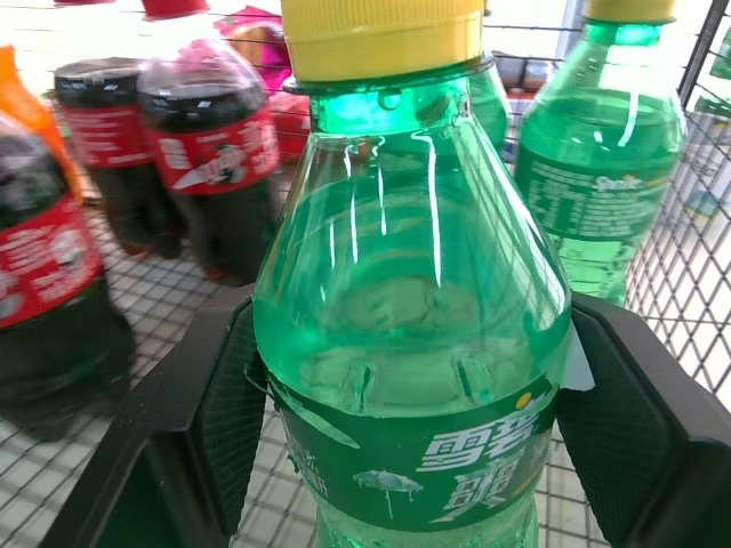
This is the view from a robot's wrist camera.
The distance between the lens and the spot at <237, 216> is 24.2 centimeters.
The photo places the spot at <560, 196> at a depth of 18.0 centimeters.
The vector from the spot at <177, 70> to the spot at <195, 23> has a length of 2.3 centimeters.
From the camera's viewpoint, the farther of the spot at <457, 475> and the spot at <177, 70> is the spot at <177, 70>.
